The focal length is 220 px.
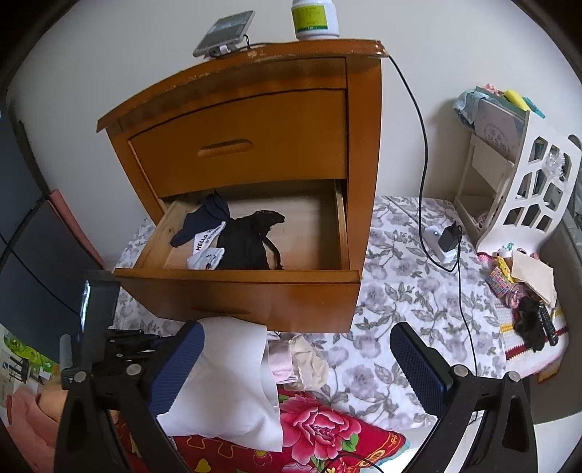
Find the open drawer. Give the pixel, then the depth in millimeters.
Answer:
(240, 287), 247 millimeters

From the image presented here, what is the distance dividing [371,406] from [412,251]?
0.407m

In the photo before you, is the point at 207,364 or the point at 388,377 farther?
the point at 388,377

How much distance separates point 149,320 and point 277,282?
502mm

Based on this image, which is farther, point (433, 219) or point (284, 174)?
point (433, 219)

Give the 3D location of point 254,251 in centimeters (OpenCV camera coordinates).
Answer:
(-6.8, -0.7, 37.6)

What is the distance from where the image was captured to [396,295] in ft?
1.577

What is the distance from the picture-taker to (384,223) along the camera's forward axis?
0.632m

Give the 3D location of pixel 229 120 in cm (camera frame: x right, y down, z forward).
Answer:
(-9.5, -19.7, 27.3)

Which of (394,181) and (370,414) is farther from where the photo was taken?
(394,181)

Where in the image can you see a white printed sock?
(204,245)

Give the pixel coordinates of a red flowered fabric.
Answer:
[320,426]

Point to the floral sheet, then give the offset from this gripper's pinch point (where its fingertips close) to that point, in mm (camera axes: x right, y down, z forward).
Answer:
[400, 302], offset (243, 71, 338)

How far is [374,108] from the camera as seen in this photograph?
0.235 m

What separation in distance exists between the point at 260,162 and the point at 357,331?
0.378 metres

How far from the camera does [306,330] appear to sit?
327mm

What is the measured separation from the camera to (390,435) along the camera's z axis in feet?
0.903

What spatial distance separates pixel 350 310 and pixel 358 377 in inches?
8.44

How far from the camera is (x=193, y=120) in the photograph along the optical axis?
0.884 ft

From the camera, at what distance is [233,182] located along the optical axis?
362 mm

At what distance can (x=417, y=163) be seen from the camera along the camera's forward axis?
0.616 m

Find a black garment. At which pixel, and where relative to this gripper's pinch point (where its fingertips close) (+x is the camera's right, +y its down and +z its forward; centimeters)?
(247, 240), offset (-8.5, -6.4, 26.5)

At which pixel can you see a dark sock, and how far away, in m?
(202,222), 0.437 m
